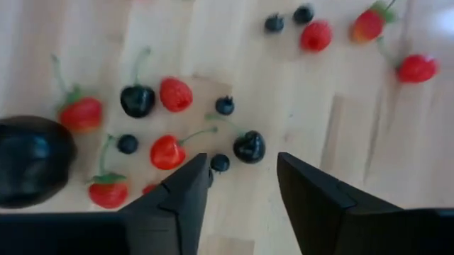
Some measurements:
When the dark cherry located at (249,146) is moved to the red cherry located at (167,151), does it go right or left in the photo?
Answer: Left.
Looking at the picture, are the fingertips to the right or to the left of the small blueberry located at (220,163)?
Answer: Right.
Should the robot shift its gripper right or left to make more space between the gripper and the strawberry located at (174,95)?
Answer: Right.
